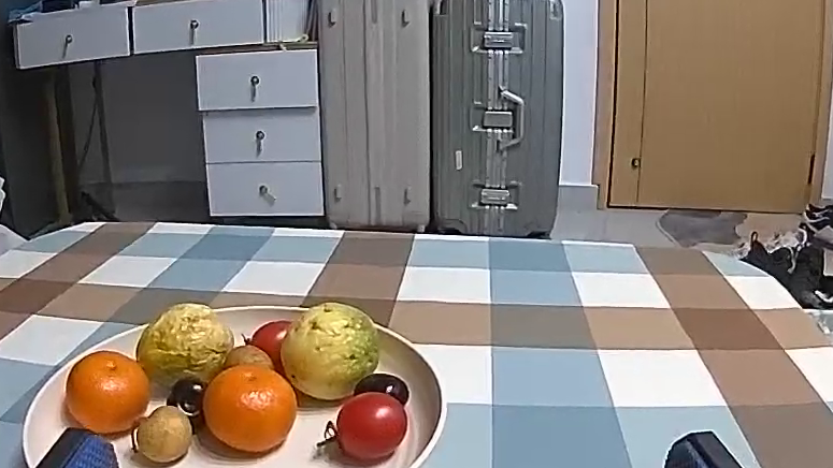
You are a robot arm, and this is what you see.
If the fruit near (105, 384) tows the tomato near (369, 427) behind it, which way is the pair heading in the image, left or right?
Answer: left
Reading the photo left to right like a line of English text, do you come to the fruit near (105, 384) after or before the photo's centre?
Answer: before
